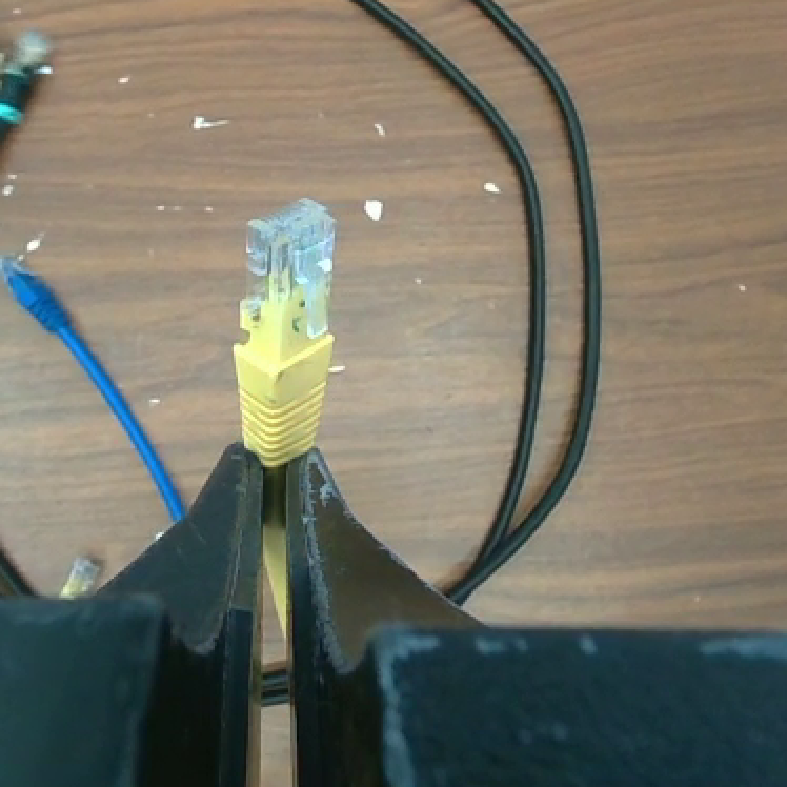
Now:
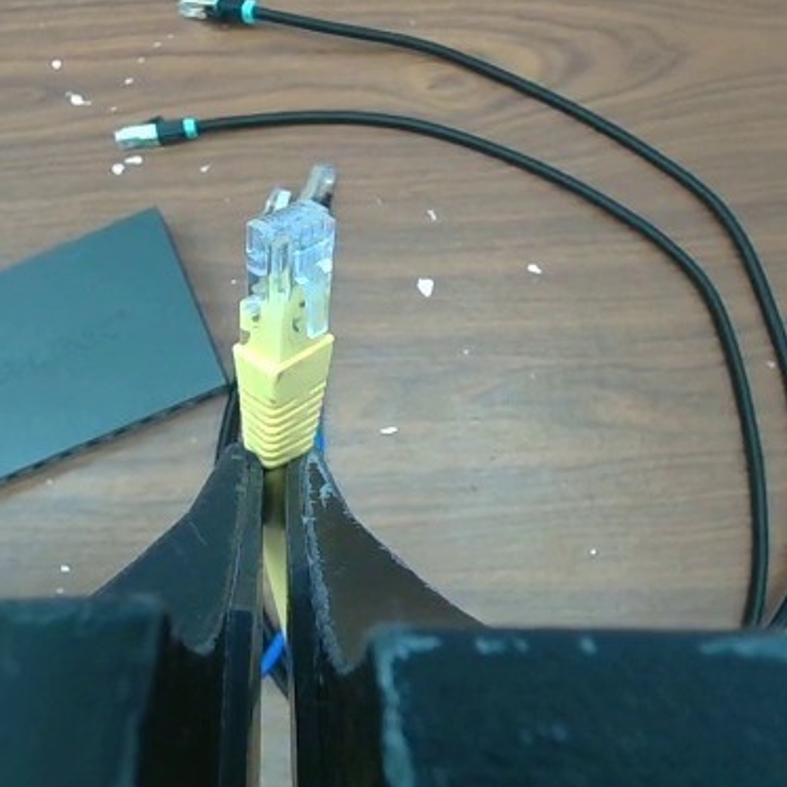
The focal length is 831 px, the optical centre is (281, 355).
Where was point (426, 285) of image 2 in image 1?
[374, 207]
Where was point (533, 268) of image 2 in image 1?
[490, 187]
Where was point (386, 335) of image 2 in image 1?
hidden
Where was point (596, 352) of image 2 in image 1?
[558, 278]
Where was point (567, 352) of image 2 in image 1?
[527, 279]
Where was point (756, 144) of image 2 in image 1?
[728, 47]
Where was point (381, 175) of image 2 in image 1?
[323, 85]
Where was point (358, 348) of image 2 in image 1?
hidden
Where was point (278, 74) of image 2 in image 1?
out of view
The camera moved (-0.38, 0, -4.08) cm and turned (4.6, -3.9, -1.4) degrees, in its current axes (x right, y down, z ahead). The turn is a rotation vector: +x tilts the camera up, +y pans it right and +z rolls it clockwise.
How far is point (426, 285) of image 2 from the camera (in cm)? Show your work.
Match in image 1: (374, 207)
Lens distortion: small
With the camera's turn undone = (374, 207) rotated by (-4.6, 3.9, 1.4) degrees = (433, 277)
Disparity in y = 277 - 285 = -8 px, too small to triangulate
Depth ≈ 42.9 cm
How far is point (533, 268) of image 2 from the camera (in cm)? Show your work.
Match in image 1: (490, 187)
Lens distortion: small
With the camera's turn undone = (490, 187) rotated by (-4.6, 3.9, 1.4) degrees = (551, 259)
Disparity in x = 551 - 533 = 18 px
Pixels from centre = 551 - 281 = 270 px
Depth = (focal length × move right - pixels from centre × move ahead) / disparity = (831 × (-0.38) - 270 × (-4.08)) / 18 = (-315.78 - (-1101.6)) / 18 = 785.82 / 18 = 43.7 cm
